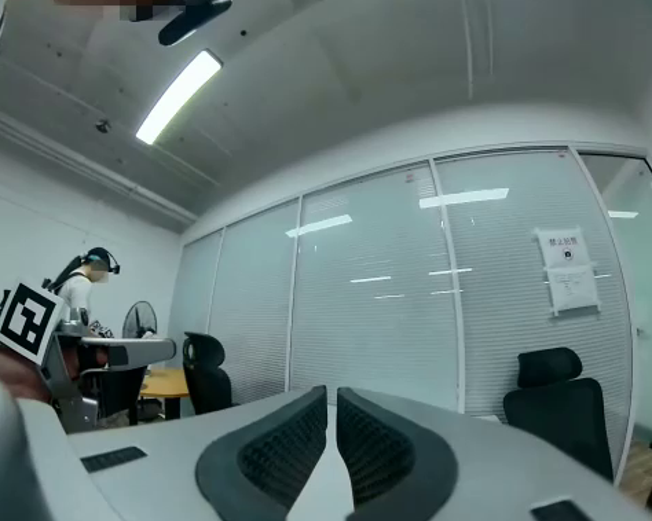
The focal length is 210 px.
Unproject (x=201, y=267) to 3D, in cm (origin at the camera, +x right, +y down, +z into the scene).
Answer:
(-174.5, 7.2, 267.7)

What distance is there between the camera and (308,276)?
1.695 meters

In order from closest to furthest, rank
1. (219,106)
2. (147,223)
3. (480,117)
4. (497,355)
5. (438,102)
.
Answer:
(497,355) < (480,117) < (438,102) < (219,106) < (147,223)

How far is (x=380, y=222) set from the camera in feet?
5.096

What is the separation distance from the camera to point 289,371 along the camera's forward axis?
1.482 meters

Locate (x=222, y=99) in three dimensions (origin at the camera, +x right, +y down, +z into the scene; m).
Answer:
(-1.423, -2.254, 2.363)

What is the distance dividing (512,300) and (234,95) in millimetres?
3664

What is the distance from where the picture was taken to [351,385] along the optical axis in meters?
1.222

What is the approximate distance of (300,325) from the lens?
1577 mm

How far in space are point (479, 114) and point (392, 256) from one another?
165.3 centimetres

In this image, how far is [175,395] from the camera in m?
1.137

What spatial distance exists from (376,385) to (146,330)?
2920mm

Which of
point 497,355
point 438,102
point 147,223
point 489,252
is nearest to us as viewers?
point 497,355

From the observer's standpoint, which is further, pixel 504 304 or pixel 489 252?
pixel 489 252

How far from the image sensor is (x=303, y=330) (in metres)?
1.548

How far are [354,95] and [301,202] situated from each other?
172.7cm

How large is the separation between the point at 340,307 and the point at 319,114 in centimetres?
254.8

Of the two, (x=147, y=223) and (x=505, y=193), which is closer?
(x=505, y=193)

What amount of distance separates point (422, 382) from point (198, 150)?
4.305 meters

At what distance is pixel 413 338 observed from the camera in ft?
3.783

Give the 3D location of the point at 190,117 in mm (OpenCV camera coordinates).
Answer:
(-2010, -2181, 2512)

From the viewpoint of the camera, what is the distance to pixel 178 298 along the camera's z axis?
109.91 inches
